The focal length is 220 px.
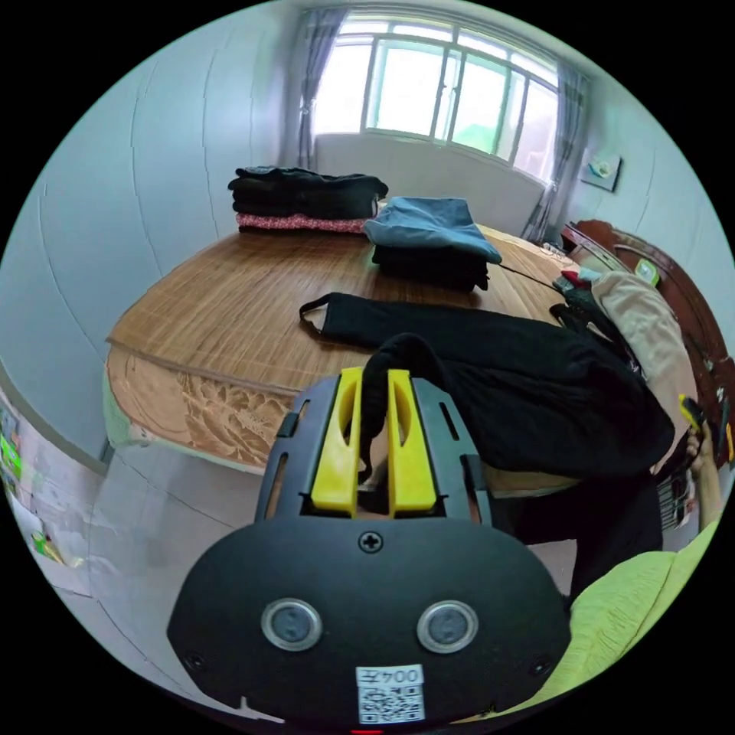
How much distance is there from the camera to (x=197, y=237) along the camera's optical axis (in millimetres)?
1235

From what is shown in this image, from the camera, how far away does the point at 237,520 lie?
2.361 ft

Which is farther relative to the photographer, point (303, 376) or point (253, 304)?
point (253, 304)

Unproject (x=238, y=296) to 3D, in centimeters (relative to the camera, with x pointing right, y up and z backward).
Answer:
(-37.1, 22.0, -52.2)

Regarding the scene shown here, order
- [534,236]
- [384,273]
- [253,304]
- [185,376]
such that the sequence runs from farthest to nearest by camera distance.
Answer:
[534,236] → [384,273] → [253,304] → [185,376]

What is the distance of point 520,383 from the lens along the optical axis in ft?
1.287

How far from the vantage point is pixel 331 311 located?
1.564 feet

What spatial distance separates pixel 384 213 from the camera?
2.003 ft

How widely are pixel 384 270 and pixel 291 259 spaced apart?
342 millimetres

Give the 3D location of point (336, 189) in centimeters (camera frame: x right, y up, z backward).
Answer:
(-13.7, 76.8, -69.6)

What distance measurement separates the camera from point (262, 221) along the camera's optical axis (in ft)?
2.633

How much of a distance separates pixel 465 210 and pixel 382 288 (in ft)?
1.787

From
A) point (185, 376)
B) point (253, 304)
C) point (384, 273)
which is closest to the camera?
point (185, 376)

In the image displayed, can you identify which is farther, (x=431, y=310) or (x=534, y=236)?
(x=534, y=236)

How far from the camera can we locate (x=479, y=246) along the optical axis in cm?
54.3

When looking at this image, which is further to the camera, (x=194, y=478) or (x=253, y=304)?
(x=194, y=478)

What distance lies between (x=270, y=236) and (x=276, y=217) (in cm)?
9.3

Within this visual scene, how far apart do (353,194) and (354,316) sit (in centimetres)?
66.7

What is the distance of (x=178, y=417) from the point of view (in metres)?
0.352

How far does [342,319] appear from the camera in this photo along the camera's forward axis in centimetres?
46.2

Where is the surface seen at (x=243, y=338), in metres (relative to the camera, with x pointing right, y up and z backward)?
(-0.279, 0.078, -0.424)

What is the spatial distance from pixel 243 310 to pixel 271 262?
11.67 inches

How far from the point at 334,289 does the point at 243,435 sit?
1.461 feet
